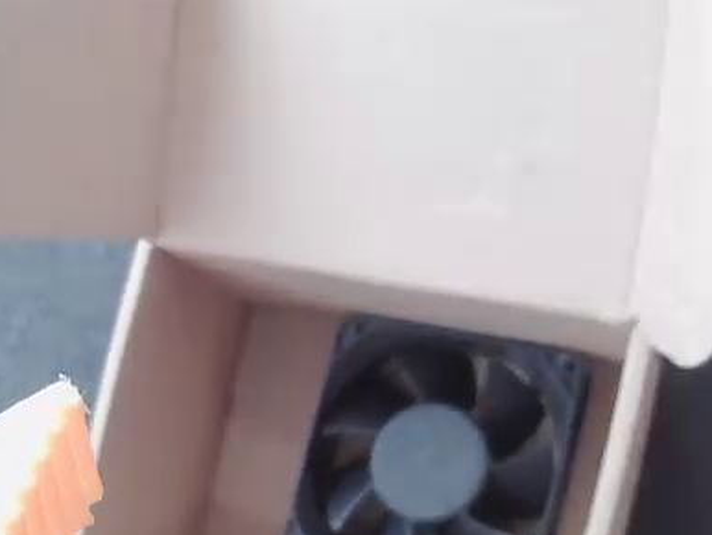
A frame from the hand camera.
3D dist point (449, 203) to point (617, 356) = 9.9 cm
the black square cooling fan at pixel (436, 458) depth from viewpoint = 35.3 cm
